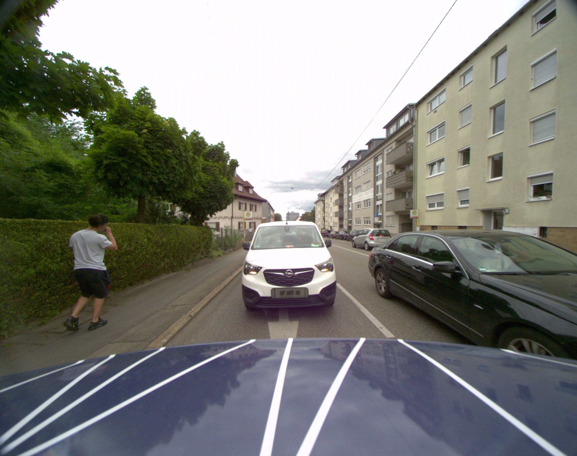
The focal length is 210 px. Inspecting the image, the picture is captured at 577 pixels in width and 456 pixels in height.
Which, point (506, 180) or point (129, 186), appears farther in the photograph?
point (506, 180)

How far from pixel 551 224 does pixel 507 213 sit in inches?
81.4

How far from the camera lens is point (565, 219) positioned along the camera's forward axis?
9683mm

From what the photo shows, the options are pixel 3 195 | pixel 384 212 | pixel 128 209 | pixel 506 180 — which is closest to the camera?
pixel 3 195

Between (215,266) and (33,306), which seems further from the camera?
(215,266)

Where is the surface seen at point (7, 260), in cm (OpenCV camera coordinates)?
(-374, 43, 287)

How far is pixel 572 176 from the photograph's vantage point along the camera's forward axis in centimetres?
947

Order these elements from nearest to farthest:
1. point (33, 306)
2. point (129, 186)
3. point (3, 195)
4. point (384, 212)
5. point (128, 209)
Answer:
point (33, 306)
point (129, 186)
point (3, 195)
point (128, 209)
point (384, 212)

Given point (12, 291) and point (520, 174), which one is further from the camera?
point (520, 174)

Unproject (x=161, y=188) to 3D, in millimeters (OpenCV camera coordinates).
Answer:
(-3393, -1054, 5750)

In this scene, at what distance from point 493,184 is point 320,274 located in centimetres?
1585

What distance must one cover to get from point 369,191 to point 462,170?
1728cm

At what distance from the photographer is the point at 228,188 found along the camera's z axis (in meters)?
10.2

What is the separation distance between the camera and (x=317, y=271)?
3607 millimetres

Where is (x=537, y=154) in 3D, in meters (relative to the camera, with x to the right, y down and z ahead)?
(12.67, -3.74, 10.80)

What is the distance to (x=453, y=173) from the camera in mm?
16254

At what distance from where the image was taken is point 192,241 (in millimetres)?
8518

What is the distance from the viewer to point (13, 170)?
6.66 metres

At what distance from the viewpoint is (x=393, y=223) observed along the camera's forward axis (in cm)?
2553

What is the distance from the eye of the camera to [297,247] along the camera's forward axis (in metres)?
5.58

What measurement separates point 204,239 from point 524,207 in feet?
55.0

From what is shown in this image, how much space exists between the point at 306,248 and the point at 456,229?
52.7ft

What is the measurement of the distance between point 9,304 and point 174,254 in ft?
13.7
